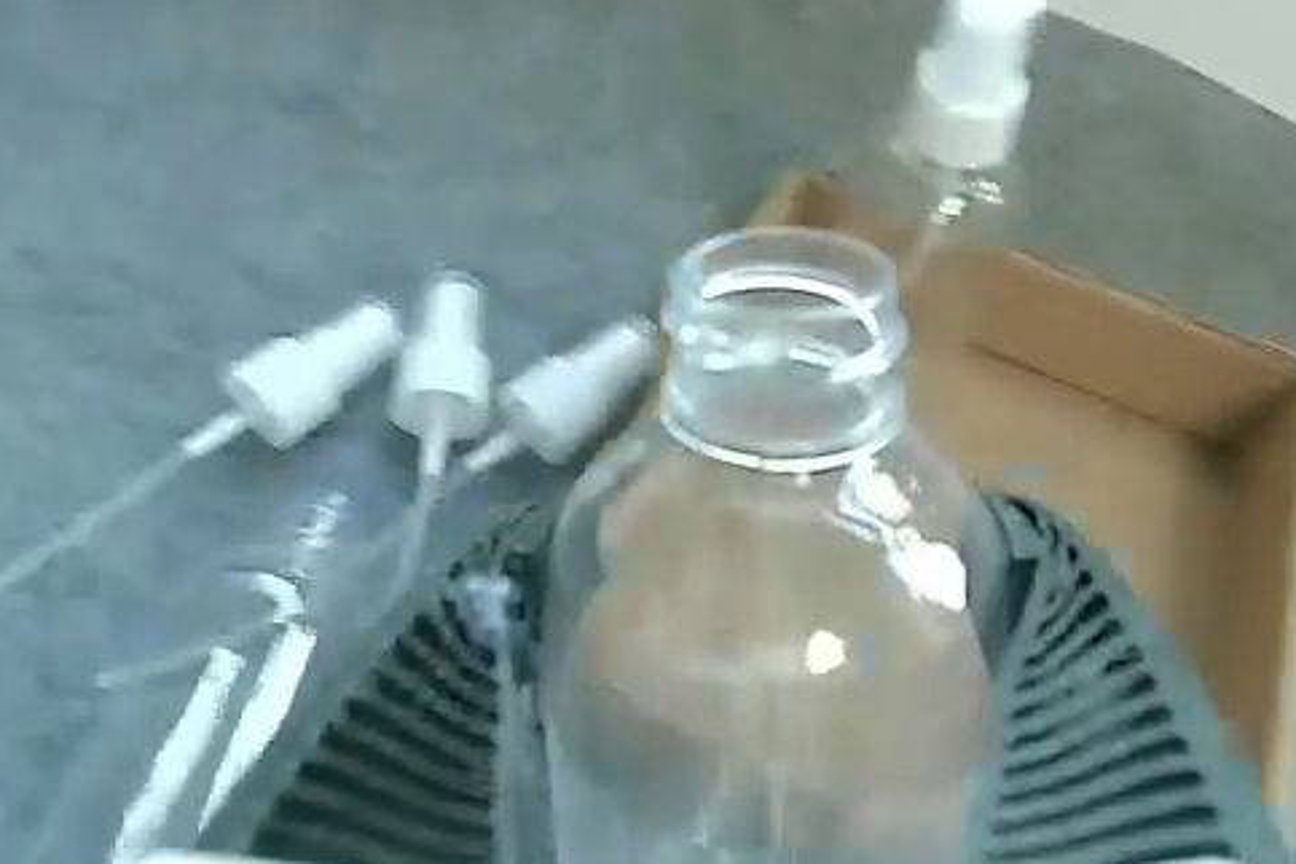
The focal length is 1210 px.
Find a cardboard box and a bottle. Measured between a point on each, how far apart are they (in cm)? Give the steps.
Cardboard box: pixel (1168, 430), depth ≈ 34.7 cm
Bottle: pixel (768, 690), depth ≈ 10.0 cm
Offset in the image plane ≈ 10.4 cm
Depth offset = 34.7 - 10.0 = 24.7 cm
Distance = sqrt(offset in the image plane^2 + depth offset^2) = sqrt(10.4^2 + 24.7^2) = 26.8 cm
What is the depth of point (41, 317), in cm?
31.0
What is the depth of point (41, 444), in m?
0.29
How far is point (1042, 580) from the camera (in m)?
0.11
